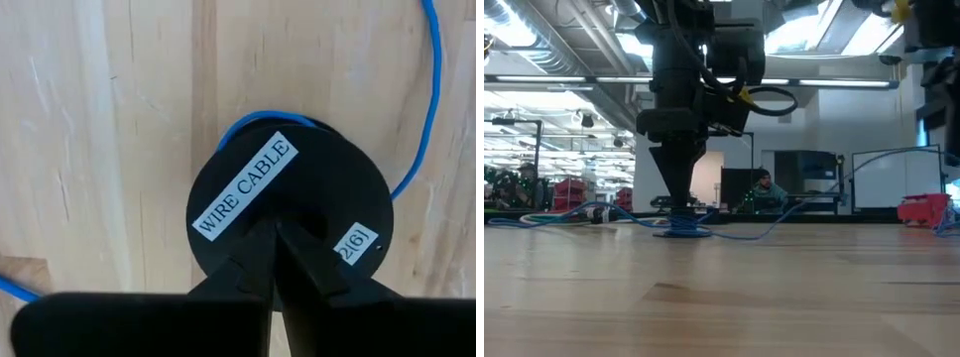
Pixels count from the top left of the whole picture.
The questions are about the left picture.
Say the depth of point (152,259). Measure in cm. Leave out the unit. 15
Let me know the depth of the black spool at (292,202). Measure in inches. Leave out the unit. 4
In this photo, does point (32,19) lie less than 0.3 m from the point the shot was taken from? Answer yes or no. Yes.
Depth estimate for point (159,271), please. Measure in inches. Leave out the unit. 6
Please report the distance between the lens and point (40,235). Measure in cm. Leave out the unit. 15
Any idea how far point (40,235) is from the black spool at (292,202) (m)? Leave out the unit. 0.12
